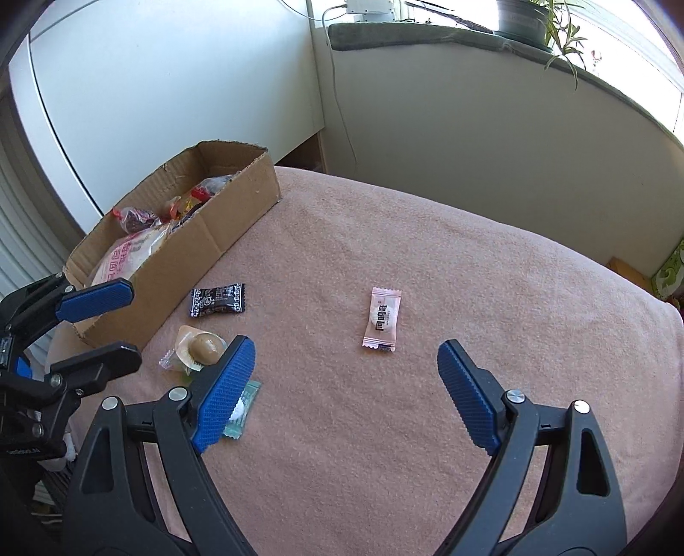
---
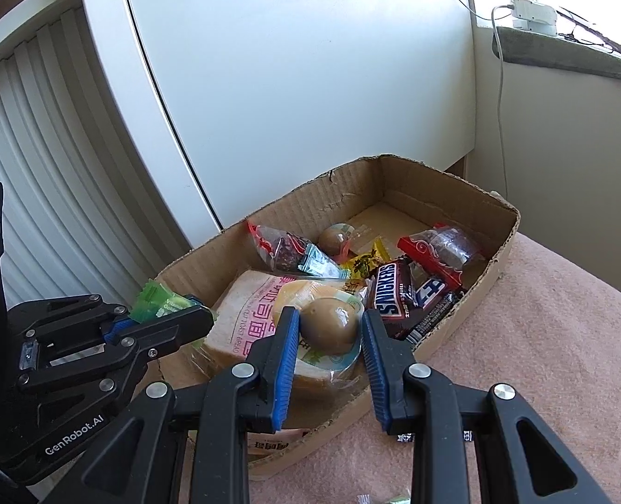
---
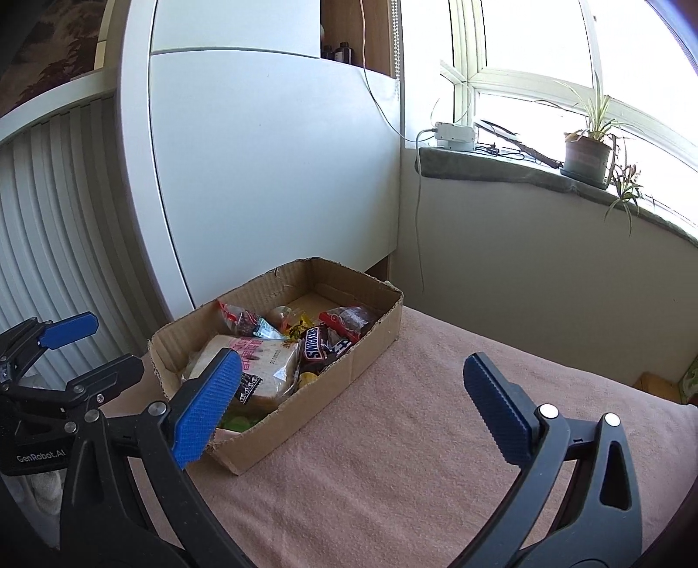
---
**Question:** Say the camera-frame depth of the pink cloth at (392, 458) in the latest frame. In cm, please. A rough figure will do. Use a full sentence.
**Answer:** The pink cloth at (392, 458) in the latest frame lies at roughly 19 cm from the camera.

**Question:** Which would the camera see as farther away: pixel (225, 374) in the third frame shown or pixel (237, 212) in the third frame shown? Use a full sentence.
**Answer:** Between pixel (225, 374) in the third frame shown and pixel (237, 212) in the third frame shown, the more distant from the lens is pixel (237, 212) in the third frame shown.

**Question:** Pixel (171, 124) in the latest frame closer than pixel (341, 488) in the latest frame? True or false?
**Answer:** false

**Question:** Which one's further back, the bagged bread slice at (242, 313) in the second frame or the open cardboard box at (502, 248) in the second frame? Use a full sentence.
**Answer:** Measured from the camera, the farther of the bagged bread slice at (242, 313) in the second frame and the open cardboard box at (502, 248) in the second frame is the bagged bread slice.

